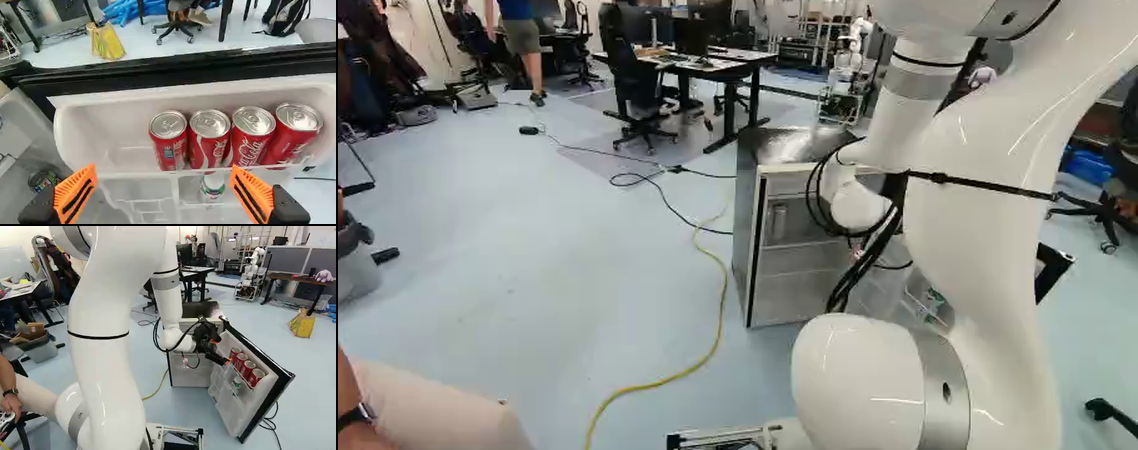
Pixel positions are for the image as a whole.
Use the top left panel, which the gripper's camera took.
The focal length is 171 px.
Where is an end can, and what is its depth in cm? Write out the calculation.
Pixel: (169, 141)
Edges: (152, 140), (186, 140)
Size in the image = 186 − 152 = 34 px
True size ≈ 4.8 cm
Depth = focal length × true size / size in the image = 171 × 4.8 / 34 = 24.1 cm
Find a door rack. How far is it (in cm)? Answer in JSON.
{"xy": [114, 146], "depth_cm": 33.3}
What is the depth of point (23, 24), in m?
2.288
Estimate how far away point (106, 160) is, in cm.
32.5
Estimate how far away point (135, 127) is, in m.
0.292
